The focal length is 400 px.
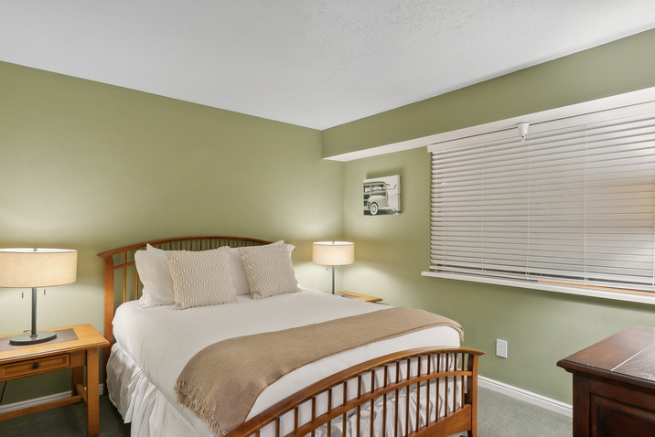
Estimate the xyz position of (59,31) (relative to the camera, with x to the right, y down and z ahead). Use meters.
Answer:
(-1.63, -1.14, 2.53)

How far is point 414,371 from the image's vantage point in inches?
91.1

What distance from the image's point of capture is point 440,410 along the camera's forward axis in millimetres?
2389

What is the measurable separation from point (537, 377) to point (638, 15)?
249 cm

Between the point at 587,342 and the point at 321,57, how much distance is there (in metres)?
2.75

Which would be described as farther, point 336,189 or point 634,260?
point 336,189

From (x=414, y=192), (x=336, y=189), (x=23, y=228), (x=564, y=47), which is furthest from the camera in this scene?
(x=336, y=189)

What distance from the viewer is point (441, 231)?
3832 millimetres

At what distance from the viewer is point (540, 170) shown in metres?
3.08

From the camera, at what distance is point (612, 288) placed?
2.68 m

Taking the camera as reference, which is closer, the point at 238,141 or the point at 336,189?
the point at 238,141

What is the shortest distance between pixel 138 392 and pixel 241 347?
0.97 meters

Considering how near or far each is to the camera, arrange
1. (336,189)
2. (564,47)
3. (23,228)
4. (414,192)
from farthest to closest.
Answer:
(336,189), (414,192), (23,228), (564,47)

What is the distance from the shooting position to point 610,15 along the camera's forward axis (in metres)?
2.17

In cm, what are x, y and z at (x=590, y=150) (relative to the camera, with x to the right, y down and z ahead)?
(187, -48, 280)

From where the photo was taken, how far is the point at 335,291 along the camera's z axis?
4644 mm

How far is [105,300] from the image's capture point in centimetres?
327

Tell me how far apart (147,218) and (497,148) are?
3105mm

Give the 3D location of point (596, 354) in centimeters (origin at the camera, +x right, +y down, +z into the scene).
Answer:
(102, 51, 147)

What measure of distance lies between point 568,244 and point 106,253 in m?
3.59

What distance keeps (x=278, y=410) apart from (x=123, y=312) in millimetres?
1989

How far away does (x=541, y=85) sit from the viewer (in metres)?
2.80
